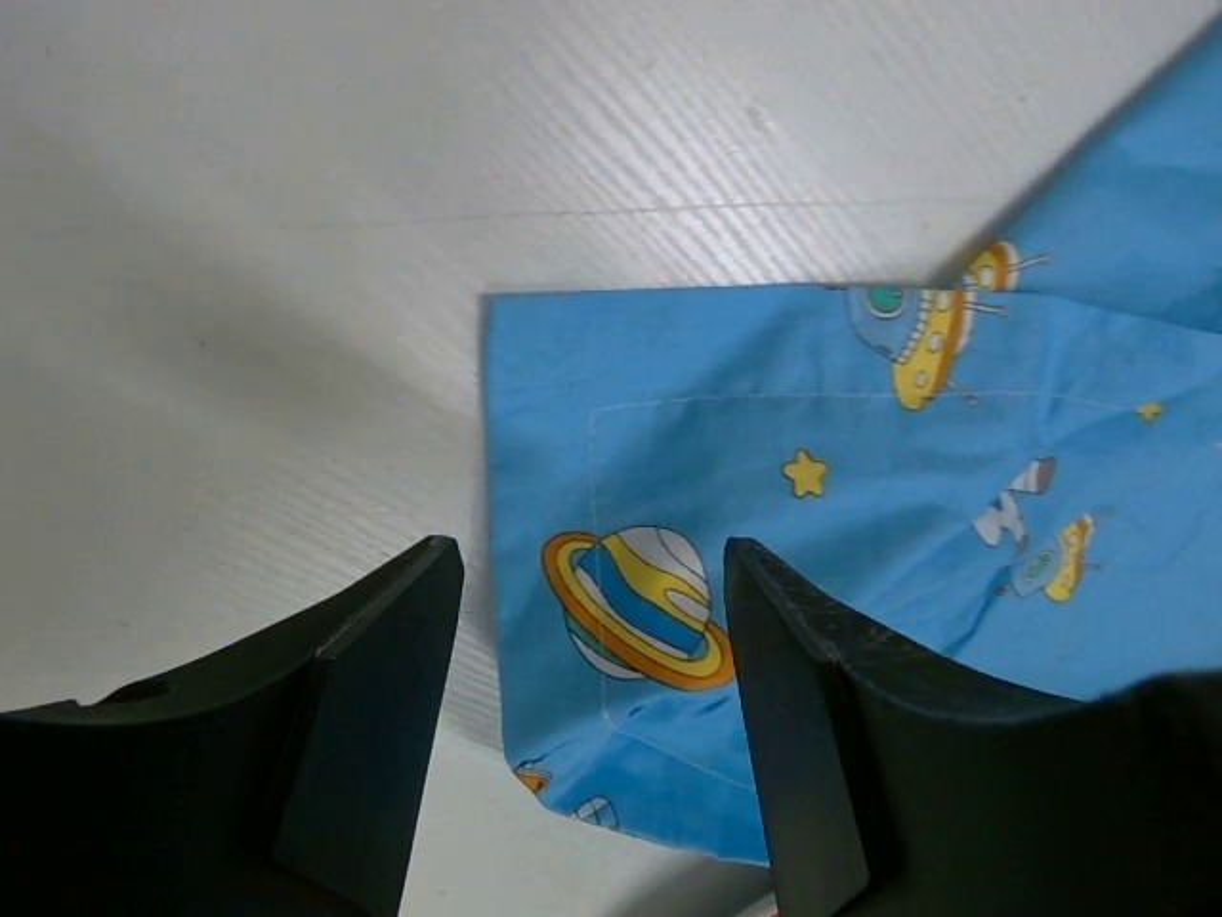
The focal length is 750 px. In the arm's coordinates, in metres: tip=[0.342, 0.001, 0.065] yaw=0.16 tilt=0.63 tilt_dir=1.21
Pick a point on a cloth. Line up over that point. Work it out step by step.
Cloth: pixel (982, 459)
Where the gripper would land: (530, 474)
Error right in the image ≈ 0.127 m
Error up in the image ≈ -0.004 m
Image right, in the arm's axes = (cos(yaw), sin(yaw)) = (cos(0.16), sin(0.16)) = (0.987, 0.159)
Image up, in the arm's axes = (-sin(yaw), cos(yaw)) = (-0.159, 0.987)
Move = error right * image right + error up * image up = 0.127 * (0.987, 0.159) + (-0.004) * (-0.159, 0.987) = (0.126, 0.016) m
New position = tip + move = (0.342, 0.001) + (0.126, 0.016) = (0.468, 0.017) m
Distance to move = sqrt(0.126^2 + 0.016^2) = 0.127 m
Lined up already (within 0.02 m)? 0.127 >= 0.02, so no
